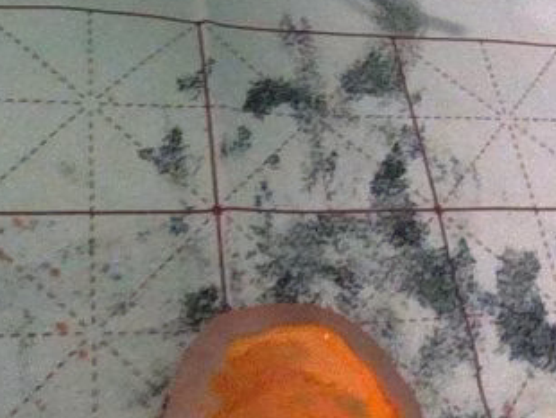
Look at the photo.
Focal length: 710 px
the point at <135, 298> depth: 26.3 centimeters
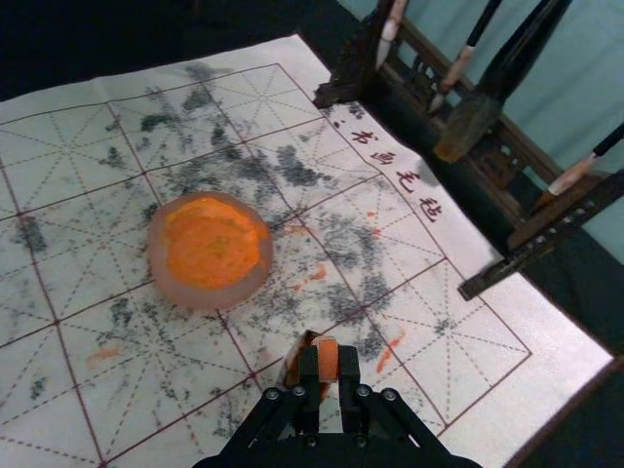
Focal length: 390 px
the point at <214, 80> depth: 41.9 centimeters
